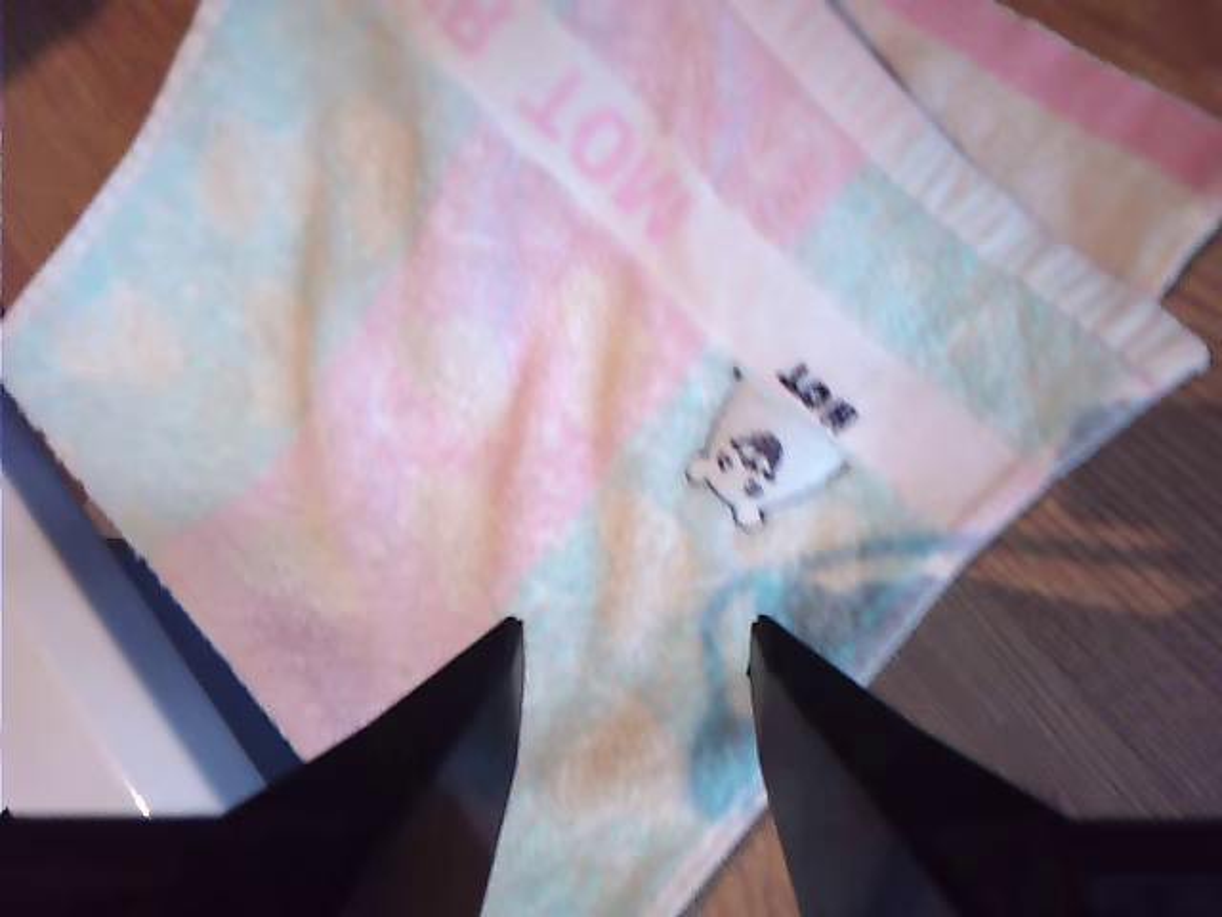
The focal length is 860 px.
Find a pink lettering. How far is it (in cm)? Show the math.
Location: (604, 144)
Endpoints: (577, 165), (627, 123)
Size in the image = sqrt((627 - 577)^2 + (165 - 123)^2) = 65 px
Actual size: about 1.6 cm
Depth = focal length * actual size / size in the image = 860 * 1.6 / 65 = 21.2 cm
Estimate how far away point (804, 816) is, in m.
0.104
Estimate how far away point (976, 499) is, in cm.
19.6
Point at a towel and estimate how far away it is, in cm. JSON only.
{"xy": [608, 323], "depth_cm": 21.6}
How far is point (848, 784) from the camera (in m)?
0.089
